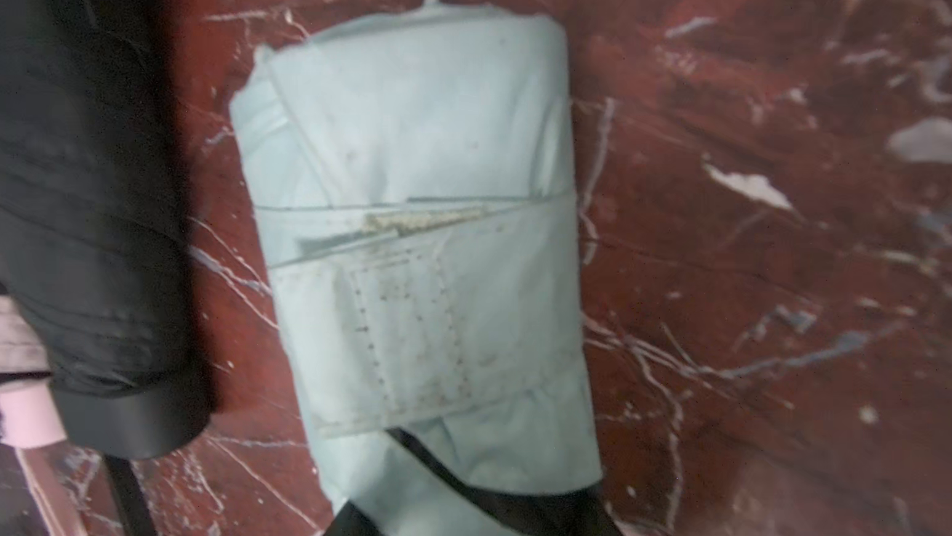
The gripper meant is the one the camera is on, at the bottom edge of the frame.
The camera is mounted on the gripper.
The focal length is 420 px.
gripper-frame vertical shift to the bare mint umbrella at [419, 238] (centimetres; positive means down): -6.0
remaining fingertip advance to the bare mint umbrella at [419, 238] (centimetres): 1.1
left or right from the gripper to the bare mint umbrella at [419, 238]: left
